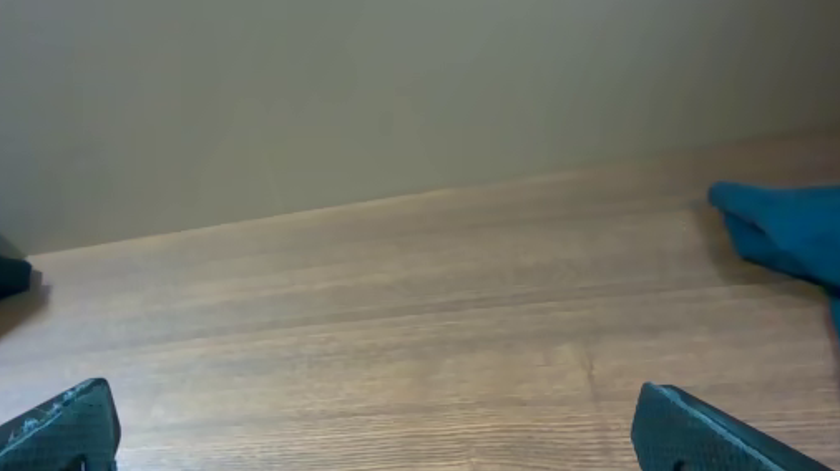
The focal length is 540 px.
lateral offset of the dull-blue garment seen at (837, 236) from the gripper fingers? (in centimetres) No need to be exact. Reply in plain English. That's 28 centimeters right.
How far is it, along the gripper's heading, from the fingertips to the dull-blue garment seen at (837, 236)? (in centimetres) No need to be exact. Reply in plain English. Something like 23 centimeters.
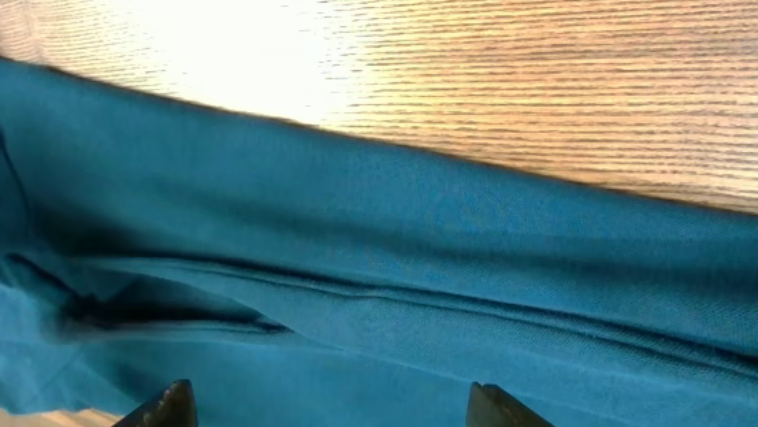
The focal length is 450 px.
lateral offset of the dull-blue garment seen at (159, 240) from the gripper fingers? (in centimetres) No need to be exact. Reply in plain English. That's 11 centimeters left.
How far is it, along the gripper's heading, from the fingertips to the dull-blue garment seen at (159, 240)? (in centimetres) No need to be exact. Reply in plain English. Something like 17 centimeters.
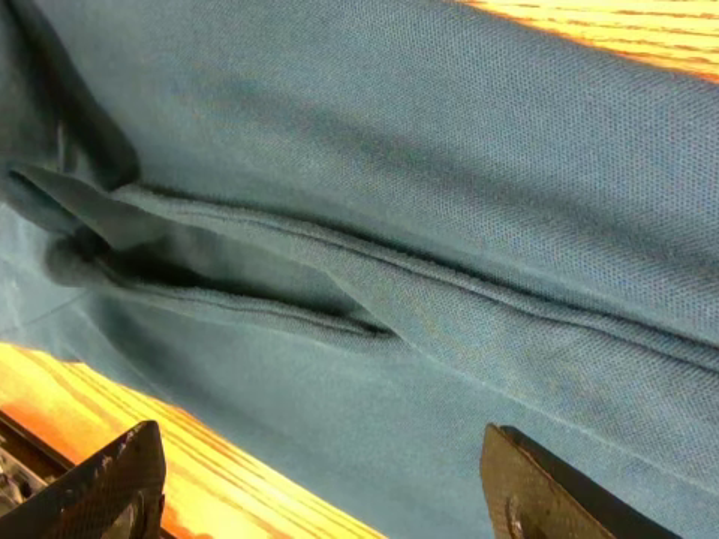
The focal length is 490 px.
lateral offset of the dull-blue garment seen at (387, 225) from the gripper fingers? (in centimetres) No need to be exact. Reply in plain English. That's 2 centimeters right.
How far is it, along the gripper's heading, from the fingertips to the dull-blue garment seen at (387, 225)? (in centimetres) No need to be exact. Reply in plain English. Something like 8 centimeters.
